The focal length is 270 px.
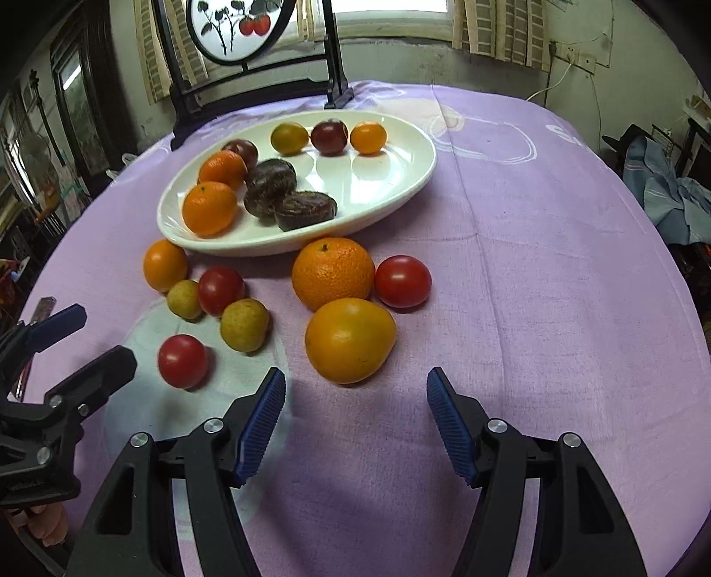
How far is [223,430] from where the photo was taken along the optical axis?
0.071 meters

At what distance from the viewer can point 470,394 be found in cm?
11.8

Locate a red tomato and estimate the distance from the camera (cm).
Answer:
(402, 282), 13.5 cm

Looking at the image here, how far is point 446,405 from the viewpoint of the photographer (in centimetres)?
8.2

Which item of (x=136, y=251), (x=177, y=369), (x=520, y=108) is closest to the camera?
(x=177, y=369)

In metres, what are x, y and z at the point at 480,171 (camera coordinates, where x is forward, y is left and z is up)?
(0.221, -0.117, 0.125)

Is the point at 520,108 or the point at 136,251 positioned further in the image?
the point at 520,108

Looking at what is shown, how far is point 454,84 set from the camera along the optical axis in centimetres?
73.5

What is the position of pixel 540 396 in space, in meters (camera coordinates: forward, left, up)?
(0.110, -0.093, -0.047)

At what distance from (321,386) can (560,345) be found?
0.133 m

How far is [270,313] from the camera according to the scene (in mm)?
155

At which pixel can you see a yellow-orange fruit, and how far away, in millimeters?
(349, 339), 109 millimeters

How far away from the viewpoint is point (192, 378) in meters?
0.122

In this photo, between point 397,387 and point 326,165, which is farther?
point 326,165

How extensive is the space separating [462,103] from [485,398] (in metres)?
0.452

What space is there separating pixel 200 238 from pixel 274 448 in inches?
6.42

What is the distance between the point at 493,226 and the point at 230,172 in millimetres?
211

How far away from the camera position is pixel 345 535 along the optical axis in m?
0.085

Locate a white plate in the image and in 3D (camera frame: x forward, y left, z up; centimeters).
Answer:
(400, 173), at (21.6, -3.7, 11.1)

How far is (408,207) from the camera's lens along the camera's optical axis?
0.200 m
